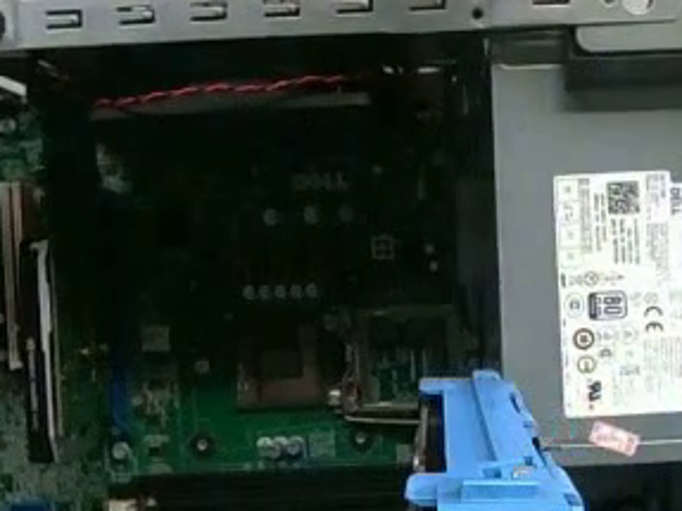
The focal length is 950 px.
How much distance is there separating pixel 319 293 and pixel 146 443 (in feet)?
0.357

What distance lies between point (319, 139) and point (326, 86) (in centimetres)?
14.0

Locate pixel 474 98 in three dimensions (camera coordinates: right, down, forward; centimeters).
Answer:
(5.1, -6.0, 36.1)

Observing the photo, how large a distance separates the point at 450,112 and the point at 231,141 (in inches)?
4.04

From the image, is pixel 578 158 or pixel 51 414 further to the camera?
pixel 51 414

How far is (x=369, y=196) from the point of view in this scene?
1.449 feet

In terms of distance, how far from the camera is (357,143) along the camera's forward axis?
44.3cm

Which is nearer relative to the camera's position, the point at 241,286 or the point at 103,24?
the point at 103,24

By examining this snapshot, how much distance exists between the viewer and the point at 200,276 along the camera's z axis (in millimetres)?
450

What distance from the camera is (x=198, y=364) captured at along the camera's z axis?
446 millimetres

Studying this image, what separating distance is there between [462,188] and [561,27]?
0.508 ft

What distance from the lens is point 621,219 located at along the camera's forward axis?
0.970 ft

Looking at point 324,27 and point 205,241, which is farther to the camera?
point 205,241

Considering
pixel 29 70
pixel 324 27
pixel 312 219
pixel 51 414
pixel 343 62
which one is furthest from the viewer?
pixel 312 219

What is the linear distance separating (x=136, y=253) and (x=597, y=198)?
0.779 feet

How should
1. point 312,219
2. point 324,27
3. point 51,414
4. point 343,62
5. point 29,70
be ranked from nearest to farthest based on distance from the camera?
point 324,27 → point 343,62 → point 29,70 → point 51,414 → point 312,219

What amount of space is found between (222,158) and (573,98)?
0.654 ft

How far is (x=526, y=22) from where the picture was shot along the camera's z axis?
28.7cm

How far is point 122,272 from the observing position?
1.490ft

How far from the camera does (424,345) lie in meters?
0.436

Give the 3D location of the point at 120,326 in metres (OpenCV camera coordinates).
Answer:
(-0.103, 0.034, 0.454)

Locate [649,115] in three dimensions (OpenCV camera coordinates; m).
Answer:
(0.099, -0.045, 0.295)

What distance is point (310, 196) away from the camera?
1.460 feet
